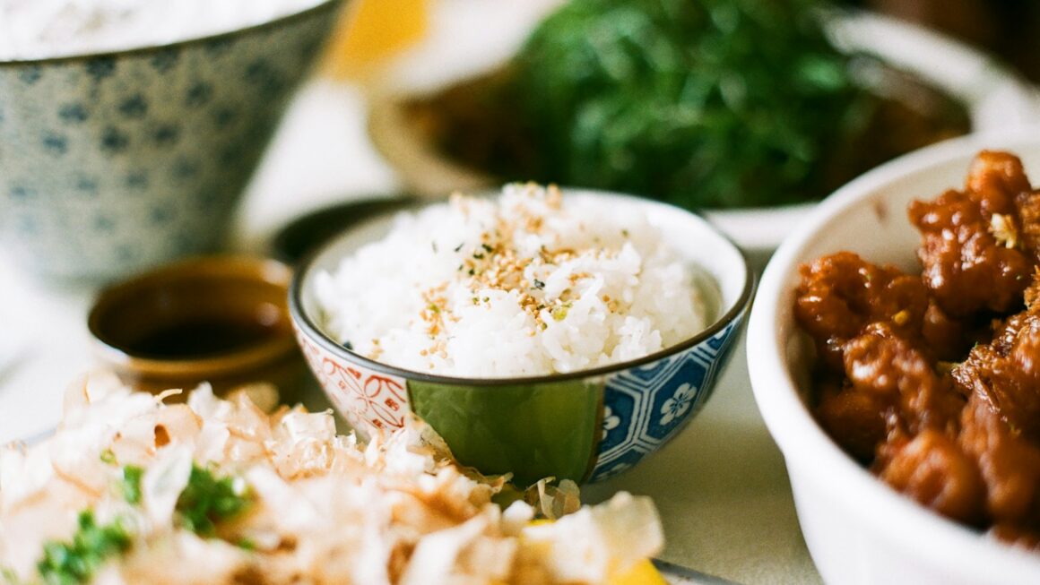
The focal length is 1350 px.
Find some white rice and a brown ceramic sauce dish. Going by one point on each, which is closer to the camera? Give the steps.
White rice: at (512, 287), depth ≈ 34.9 cm
Brown ceramic sauce dish: at (200, 326), depth ≈ 43.7 cm
Comparison: 34.9 < 43.7
Answer: white rice
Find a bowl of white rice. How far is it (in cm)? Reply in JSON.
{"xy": [526, 324], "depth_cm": 33.3}
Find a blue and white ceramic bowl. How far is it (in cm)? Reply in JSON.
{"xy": [541, 405], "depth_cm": 31.7}
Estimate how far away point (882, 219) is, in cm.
37.0
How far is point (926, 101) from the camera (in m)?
0.550
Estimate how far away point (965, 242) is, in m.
0.338
